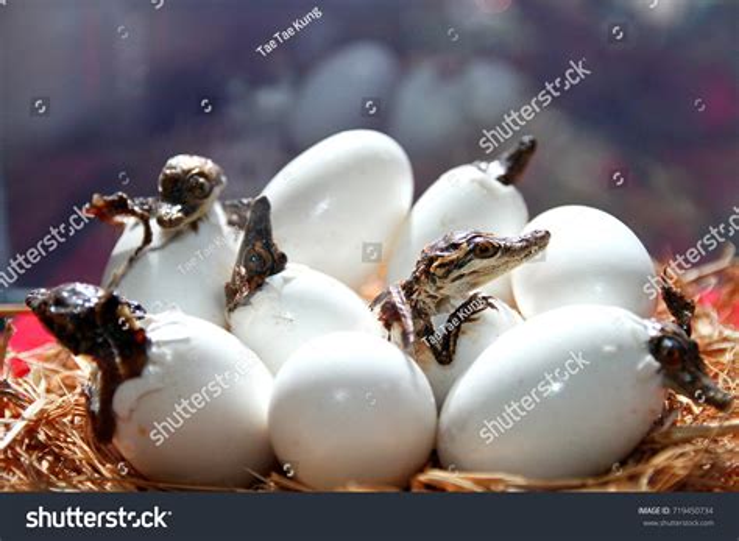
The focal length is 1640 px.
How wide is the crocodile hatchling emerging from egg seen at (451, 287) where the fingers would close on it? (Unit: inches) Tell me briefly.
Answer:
Approximately 1.1 inches.
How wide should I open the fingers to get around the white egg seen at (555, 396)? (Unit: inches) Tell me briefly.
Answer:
About 1.9 inches.
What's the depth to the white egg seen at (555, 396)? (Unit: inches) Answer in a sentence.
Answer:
I'd estimate 19.2 inches.
